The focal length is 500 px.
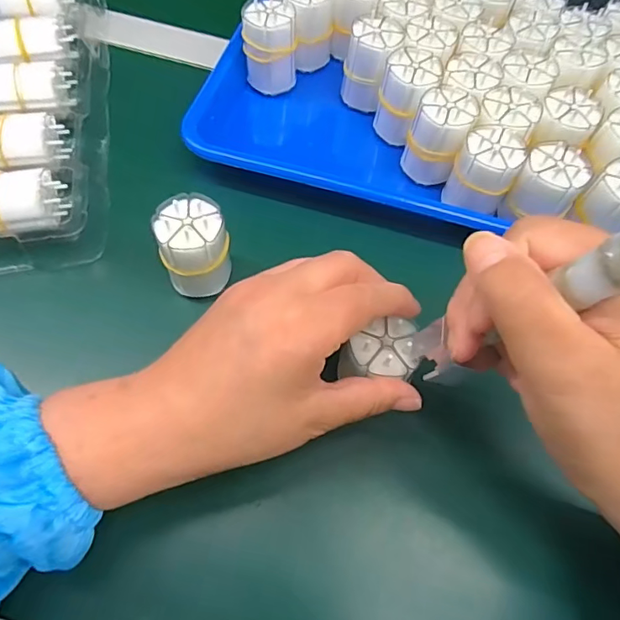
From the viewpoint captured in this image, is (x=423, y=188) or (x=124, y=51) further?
(x=124, y=51)

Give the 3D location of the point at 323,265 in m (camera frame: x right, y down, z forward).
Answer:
(0.006, -0.021, 0.237)

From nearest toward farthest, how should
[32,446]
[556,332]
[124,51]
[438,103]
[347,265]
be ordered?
[556,332] → [32,446] → [347,265] → [438,103] → [124,51]

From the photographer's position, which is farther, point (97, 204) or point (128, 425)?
point (97, 204)

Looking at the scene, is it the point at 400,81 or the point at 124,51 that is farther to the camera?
the point at 124,51

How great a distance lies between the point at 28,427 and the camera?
209 mm

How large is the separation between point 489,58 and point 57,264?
1.077 ft

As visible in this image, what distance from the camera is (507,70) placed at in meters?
0.345

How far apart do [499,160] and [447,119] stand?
4.4 cm

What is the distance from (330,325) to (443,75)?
230mm

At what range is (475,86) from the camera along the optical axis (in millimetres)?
337

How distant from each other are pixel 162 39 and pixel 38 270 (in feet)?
0.909

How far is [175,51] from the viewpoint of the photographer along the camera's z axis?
47.9cm

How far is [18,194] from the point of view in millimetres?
305

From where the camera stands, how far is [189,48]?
0.487m

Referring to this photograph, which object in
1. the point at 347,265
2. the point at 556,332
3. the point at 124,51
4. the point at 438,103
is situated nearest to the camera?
the point at 556,332

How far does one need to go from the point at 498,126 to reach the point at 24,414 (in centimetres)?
31.2

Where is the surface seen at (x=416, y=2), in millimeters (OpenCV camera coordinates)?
(81, -233, 377)

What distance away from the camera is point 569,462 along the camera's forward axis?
0.605ft

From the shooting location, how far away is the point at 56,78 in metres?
0.360

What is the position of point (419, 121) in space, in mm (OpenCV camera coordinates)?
(73, -126, 330)

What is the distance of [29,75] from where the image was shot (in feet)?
1.159

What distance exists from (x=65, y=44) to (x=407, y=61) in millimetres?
266
